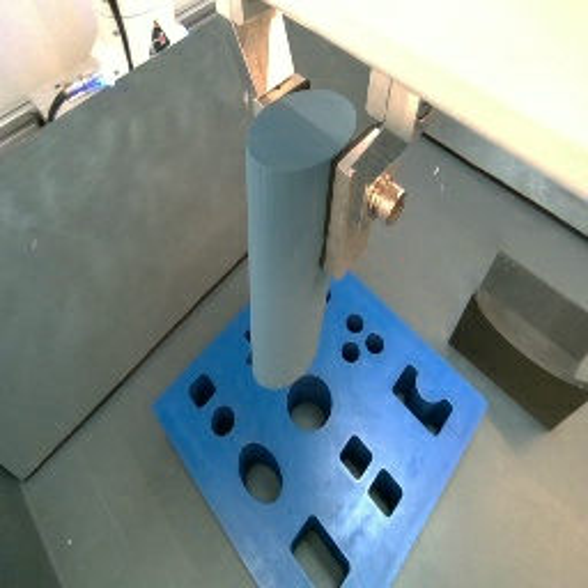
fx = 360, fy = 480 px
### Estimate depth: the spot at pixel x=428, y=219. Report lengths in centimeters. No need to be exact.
51 centimeters.

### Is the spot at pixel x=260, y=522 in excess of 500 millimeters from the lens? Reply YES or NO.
NO

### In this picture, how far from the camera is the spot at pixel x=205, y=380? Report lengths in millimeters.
Roughly 366 millimeters from the viewpoint.

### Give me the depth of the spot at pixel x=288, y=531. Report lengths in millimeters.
It's 294 millimeters away.

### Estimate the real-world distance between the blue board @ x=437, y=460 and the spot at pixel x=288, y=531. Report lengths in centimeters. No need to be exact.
approx 14 centimeters

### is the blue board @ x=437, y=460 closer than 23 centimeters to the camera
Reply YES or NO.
NO

